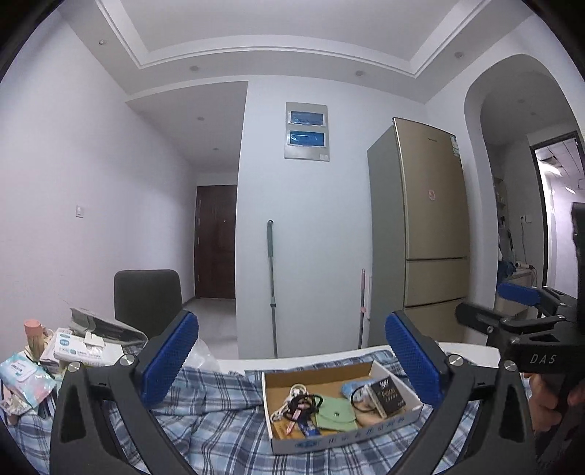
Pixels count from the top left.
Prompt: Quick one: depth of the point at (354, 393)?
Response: Approx. 31.2 cm

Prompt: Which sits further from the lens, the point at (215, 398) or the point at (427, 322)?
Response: The point at (427, 322)

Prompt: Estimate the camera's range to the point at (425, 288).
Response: Approx. 106.2 cm

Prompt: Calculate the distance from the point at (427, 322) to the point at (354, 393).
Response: Approx. 101.6 cm

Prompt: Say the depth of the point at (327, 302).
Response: Approx. 151.4 cm

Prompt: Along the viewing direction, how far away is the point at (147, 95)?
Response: Approx. 141.5 cm

